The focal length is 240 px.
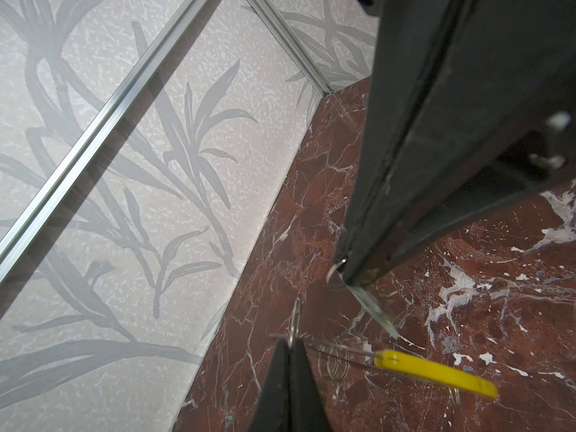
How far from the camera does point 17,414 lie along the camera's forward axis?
16.28 inches

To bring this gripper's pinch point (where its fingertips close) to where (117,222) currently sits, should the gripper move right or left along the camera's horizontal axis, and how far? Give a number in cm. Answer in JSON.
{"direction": "left", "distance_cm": 34.2}

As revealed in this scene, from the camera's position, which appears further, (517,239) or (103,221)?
(103,221)

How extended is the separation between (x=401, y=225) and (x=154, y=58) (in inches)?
23.55

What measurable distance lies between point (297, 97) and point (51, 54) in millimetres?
553

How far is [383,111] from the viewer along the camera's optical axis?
63 millimetres

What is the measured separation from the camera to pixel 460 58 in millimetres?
47

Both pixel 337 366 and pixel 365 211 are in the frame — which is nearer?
pixel 365 211

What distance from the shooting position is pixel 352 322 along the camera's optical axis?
13.52 inches

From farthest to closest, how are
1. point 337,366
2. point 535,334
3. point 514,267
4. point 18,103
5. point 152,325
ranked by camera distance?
1. point 152,325
2. point 18,103
3. point 337,366
4. point 514,267
5. point 535,334

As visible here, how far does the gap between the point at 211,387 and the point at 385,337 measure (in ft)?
1.250

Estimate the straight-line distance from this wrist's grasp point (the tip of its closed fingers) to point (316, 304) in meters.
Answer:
0.325

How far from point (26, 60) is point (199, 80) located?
11.40 inches

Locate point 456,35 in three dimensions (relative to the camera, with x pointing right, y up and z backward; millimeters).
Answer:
(34, 34, -48)

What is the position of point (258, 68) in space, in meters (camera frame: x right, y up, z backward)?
(-0.080, 0.380, -0.669)

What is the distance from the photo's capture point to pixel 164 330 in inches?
21.50

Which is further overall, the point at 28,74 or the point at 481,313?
the point at 28,74

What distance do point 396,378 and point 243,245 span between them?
460 mm

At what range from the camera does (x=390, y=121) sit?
62 mm

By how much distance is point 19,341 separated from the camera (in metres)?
0.413

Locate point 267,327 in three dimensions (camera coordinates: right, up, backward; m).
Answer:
(-0.038, -0.196, -0.457)

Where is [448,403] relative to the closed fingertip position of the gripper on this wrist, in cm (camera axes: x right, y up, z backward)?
(15.7, -12.1, -14.1)

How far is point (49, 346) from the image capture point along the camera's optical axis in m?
0.435

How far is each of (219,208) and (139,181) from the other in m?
0.181

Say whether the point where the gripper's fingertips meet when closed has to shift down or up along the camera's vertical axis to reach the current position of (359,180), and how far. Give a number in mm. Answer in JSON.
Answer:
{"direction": "up", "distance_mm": 61}

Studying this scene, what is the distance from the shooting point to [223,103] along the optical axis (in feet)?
2.014

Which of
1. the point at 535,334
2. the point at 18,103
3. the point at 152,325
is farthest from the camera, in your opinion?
the point at 152,325
